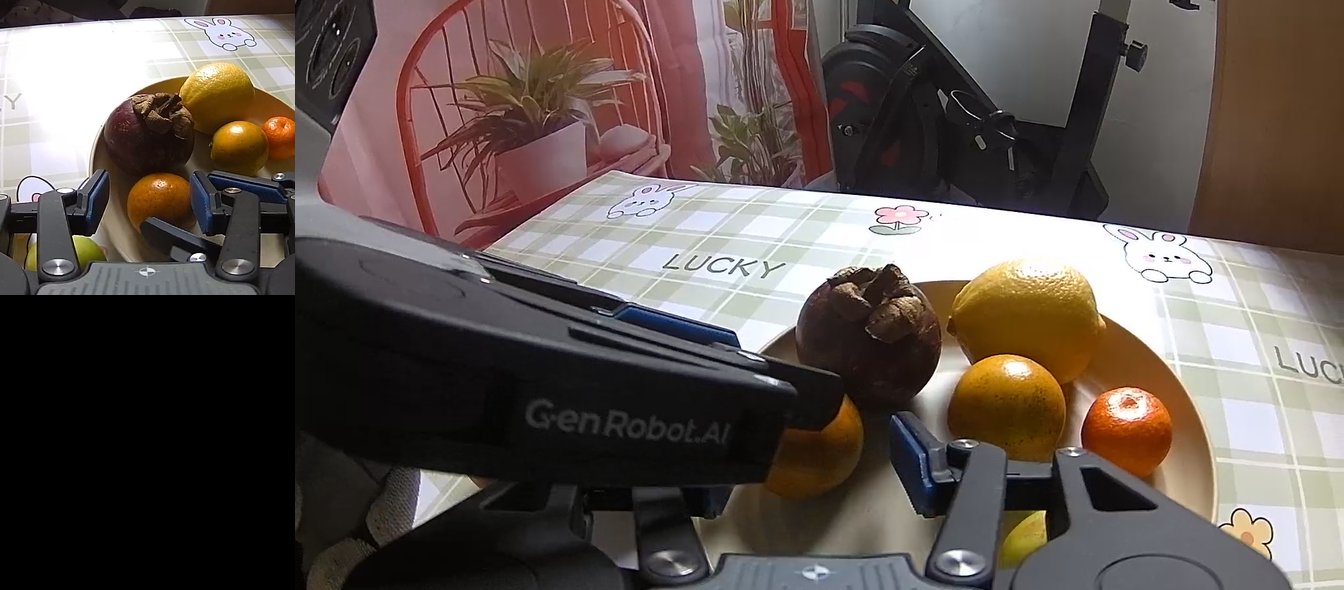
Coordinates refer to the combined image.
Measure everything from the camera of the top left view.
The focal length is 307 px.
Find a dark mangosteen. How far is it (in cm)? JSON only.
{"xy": [148, 139], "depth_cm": 18.4}
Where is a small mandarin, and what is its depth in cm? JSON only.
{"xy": [283, 139], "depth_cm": 22.6}
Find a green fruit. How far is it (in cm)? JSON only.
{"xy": [89, 252], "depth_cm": 14.1}
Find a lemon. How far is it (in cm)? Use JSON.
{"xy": [216, 95], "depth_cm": 22.3}
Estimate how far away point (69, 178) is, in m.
0.214
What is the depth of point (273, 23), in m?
0.443
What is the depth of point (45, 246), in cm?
6.7
